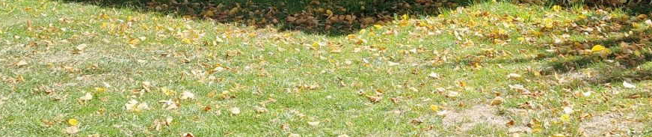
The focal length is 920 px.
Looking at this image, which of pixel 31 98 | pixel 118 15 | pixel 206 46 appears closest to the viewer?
pixel 31 98

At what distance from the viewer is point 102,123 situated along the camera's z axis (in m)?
4.32

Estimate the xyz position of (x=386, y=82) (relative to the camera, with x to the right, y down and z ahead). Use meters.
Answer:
(0.33, 0.08, 5.03)

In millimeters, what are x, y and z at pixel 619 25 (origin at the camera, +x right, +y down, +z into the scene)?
(2088, -307, 6339)

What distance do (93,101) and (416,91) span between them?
1602 millimetres

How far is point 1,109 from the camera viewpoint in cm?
456

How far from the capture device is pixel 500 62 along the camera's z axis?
5.41m

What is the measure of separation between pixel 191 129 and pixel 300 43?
2065 mm

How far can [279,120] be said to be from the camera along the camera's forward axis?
4.30 metres

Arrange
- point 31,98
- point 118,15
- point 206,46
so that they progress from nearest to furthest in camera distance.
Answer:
point 31,98 → point 206,46 → point 118,15

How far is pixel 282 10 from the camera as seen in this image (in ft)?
24.1

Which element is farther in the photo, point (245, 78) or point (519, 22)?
point (519, 22)

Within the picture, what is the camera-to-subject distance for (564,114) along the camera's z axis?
422 cm

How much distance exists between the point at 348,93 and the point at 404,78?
0.45m

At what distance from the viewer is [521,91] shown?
4716 millimetres

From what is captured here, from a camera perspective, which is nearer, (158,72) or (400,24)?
(158,72)

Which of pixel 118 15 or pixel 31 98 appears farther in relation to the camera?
pixel 118 15

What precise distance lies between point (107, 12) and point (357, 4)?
1.92 meters

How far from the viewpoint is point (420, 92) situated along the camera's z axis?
479 cm

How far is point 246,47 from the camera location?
6.01m

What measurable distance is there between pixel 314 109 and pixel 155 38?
6.86ft

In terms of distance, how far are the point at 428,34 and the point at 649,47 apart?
4.98 feet

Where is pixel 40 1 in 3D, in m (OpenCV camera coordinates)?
(-2.28, -0.54, 7.77)
